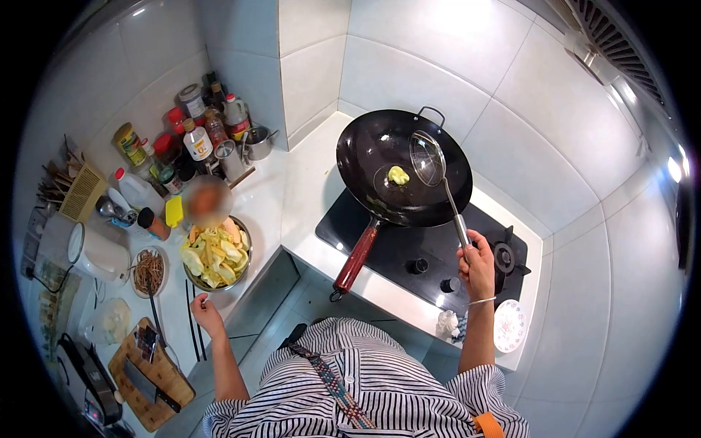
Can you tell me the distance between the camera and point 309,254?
2.007 feet

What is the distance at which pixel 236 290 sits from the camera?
53.7 cm

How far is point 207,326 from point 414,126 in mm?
822

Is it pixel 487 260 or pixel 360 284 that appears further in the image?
pixel 360 284

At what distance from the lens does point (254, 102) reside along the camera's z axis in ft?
2.21

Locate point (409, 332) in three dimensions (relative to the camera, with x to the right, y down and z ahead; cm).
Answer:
(33.8, 66.8, 117.4)

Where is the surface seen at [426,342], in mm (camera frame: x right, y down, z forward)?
(462, 768, 1186)

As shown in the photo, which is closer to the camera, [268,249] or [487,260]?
[487,260]

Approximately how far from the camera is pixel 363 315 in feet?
3.96

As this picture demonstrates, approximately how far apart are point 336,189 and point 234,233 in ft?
1.21

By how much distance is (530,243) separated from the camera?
2.434ft

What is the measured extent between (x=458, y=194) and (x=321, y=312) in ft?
3.55

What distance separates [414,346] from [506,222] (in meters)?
0.94

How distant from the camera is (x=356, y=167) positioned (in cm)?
54.7

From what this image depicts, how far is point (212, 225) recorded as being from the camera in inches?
20.02

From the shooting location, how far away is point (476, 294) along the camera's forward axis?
0.33 metres

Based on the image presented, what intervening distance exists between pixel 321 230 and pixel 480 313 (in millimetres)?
473

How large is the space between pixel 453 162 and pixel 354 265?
0.40m

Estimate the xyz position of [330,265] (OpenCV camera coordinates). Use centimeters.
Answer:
(-5.9, 12.6, 60.5)

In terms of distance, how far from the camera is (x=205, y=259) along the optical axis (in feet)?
1.50
